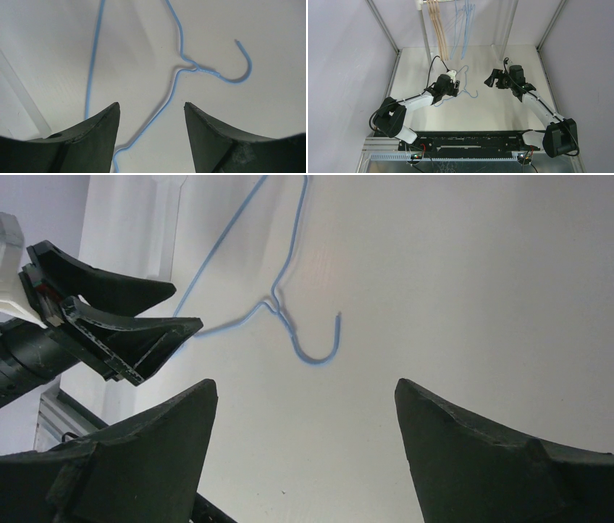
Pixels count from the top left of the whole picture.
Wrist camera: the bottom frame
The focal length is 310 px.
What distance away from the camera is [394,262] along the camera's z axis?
28.7cm

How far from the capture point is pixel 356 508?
0.301 meters

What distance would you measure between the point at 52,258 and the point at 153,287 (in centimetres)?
8.8

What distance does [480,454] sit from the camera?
3.01 inches

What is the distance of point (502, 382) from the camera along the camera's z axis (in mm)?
240

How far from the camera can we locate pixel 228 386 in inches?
15.50

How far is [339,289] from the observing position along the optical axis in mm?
316

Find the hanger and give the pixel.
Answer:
(311,360)

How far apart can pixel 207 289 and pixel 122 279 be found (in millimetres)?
120

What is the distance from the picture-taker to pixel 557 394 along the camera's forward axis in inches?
8.74

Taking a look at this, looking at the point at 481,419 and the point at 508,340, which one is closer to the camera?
the point at 481,419

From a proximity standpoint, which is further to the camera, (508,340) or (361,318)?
(361,318)

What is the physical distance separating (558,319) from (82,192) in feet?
2.786

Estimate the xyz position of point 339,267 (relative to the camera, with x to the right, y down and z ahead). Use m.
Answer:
(0.031, -0.083, 0.317)

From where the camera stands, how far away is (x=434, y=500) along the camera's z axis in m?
0.104

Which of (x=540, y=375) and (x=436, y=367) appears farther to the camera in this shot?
(x=436, y=367)

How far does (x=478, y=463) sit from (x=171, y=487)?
0.090 meters

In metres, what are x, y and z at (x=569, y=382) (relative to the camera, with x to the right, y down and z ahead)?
(0.184, 0.023, 0.218)
